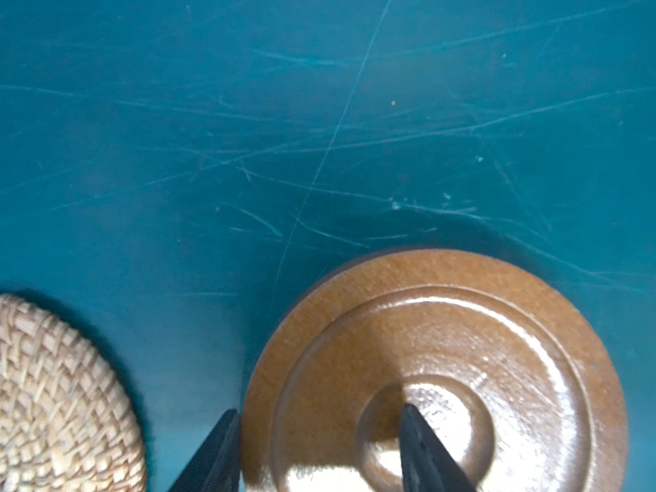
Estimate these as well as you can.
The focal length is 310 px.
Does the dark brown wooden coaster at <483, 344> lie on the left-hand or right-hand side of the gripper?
right
